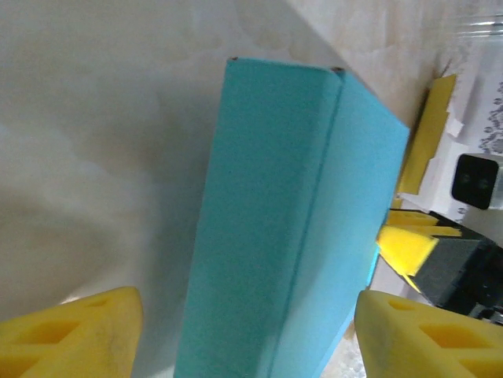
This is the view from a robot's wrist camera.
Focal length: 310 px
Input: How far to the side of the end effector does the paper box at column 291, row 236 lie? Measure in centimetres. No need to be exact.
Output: 1 cm to the right
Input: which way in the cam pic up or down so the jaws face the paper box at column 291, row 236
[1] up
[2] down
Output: 1
